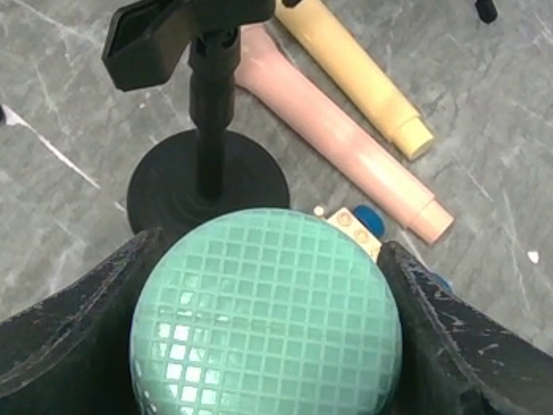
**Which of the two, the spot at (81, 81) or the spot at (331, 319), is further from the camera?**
spot at (81, 81)

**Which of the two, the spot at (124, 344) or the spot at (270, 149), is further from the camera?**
spot at (270, 149)

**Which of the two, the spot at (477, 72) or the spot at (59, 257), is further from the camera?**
spot at (477, 72)

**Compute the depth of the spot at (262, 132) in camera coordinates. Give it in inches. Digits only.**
20.1

